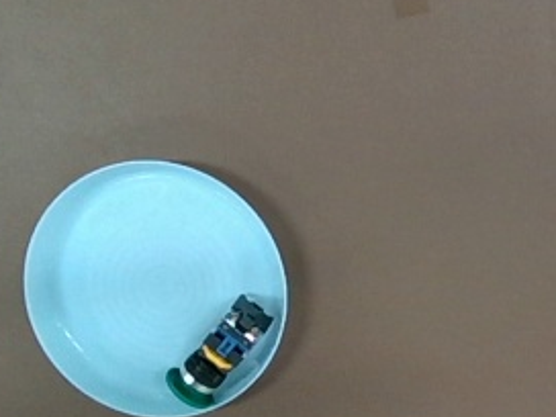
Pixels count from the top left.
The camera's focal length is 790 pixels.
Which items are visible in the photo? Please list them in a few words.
Pale-blue plate, push-button switch, brown surface
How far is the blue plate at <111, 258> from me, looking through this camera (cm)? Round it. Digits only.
60
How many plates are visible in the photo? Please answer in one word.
One
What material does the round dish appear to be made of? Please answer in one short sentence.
It appears to be made of smooth plastic.
